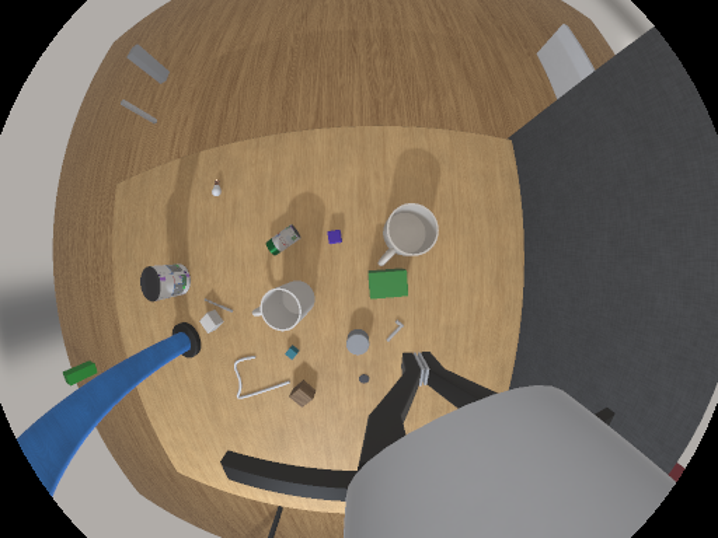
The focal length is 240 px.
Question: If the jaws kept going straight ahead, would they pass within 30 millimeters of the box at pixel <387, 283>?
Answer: Yes.

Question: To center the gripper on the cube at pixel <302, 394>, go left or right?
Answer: Left, no doubt.

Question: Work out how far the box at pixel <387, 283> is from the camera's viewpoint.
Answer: Approximately 397 millimeters.

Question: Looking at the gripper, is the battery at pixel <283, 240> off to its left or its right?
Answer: My answer: left.

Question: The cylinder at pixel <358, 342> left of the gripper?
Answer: Yes.

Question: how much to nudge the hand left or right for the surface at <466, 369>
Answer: Just about 206 millimeters to the right.

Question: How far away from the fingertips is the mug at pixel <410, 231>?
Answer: The fingertips are 352 millimeters from the mug at pixel <410, 231>.

